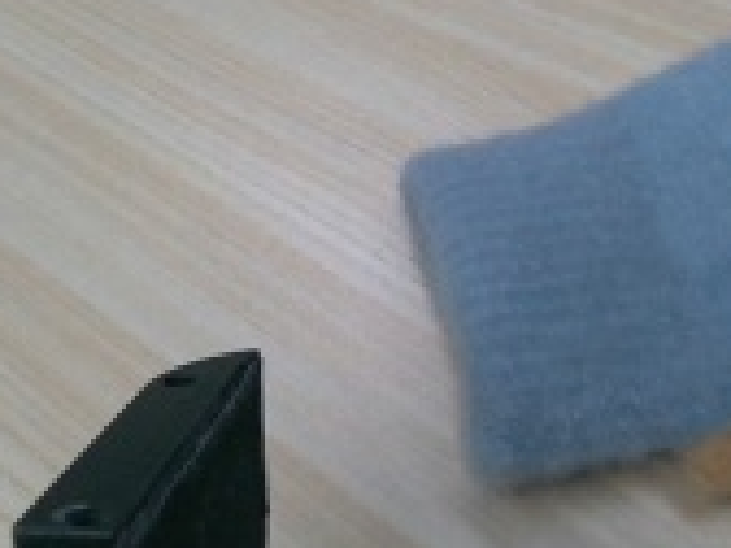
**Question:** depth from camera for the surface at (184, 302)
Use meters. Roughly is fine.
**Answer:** The surface at (184, 302) sits about 0.16 meters away.

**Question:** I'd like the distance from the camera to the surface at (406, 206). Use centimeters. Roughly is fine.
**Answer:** Close to 15 centimeters.

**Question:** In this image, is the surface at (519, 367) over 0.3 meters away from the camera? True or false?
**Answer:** False.

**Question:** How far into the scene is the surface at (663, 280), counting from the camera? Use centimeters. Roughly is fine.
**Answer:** I'd estimate 13 centimeters.

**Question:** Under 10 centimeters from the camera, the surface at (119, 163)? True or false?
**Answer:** False.

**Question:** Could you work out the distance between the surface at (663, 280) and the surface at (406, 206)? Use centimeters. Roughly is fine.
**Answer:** Somewhere around 4 centimeters.

